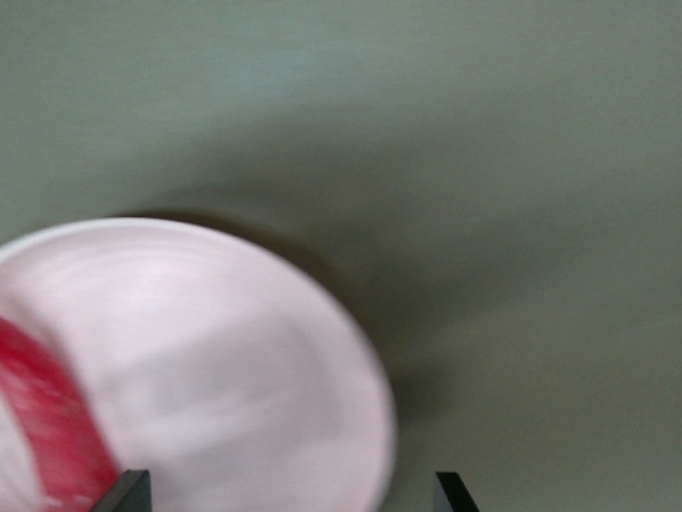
in this photo, which way does the red chili pepper seen at column 75, row 465 have to slide to end up at the pink plate seen at column 228, row 379: right or left?
Answer: right
Looking at this image, if the gripper moves 40 mm forward, will the fingertips stop short of the pink plate seen at column 228, row 379? Reply YES or NO.
Answer: YES
In the image, to move the red chili pepper seen at column 75, row 465 to the pink plate seen at column 228, row 379, is the direction down or up?
Answer: up
